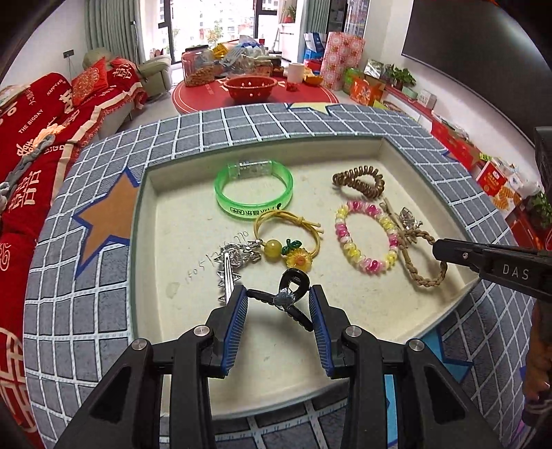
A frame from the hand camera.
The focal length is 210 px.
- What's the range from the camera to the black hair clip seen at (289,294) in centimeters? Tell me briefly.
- Somewhere near 12.0cm.
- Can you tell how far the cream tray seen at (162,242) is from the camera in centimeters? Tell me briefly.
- 16.8cm from the camera.
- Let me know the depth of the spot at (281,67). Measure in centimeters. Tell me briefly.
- Roughly 86.2cm.
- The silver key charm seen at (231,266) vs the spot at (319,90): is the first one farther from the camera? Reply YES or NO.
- NO
